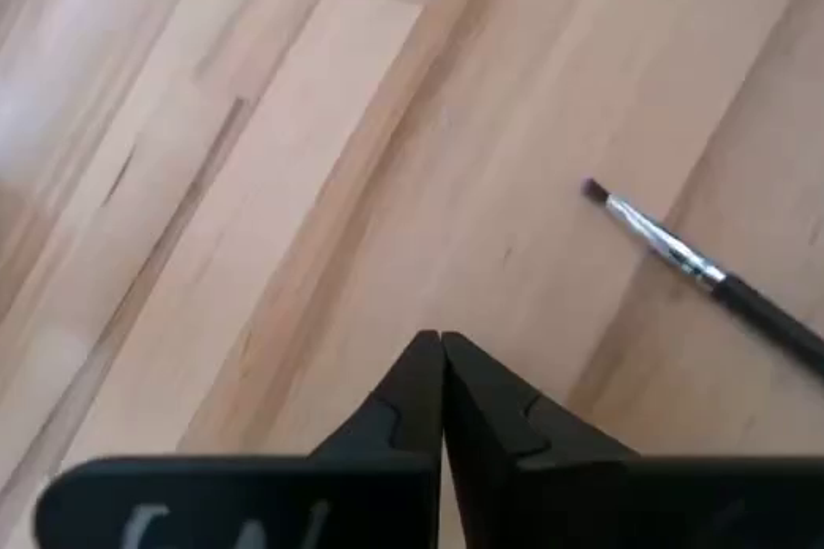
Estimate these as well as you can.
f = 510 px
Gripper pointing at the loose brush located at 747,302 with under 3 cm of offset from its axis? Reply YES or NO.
NO
